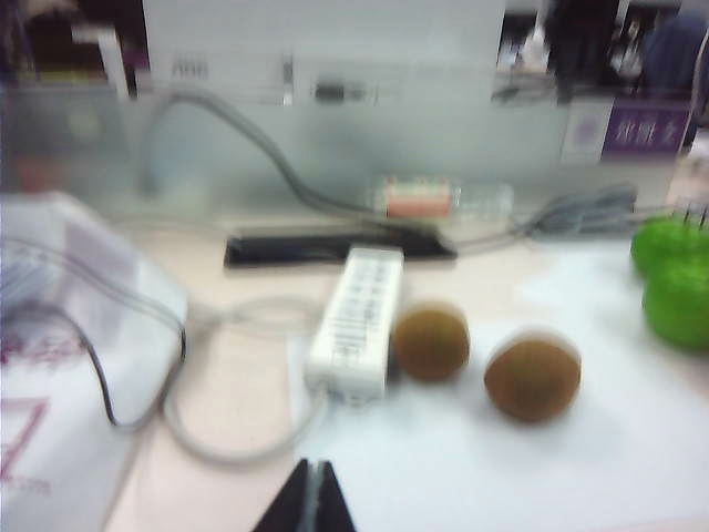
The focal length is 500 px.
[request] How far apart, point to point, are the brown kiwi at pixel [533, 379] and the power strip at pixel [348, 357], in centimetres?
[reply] About 12.2 cm
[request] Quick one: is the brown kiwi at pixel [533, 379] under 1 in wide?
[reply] Nope
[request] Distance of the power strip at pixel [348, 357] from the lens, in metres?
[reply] About 0.347 m
